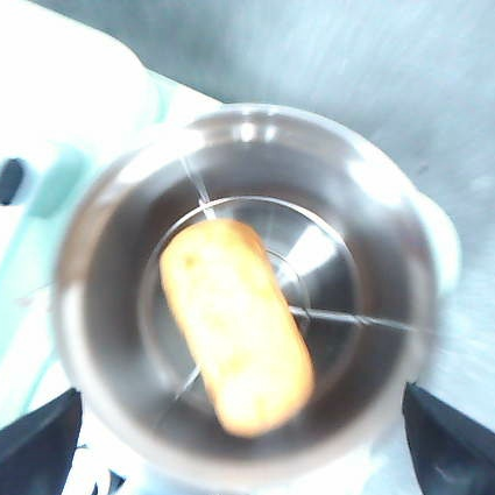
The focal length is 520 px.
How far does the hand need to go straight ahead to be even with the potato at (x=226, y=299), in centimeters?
About 8.1 cm along the axis.

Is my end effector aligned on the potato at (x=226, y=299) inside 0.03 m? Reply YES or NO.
YES

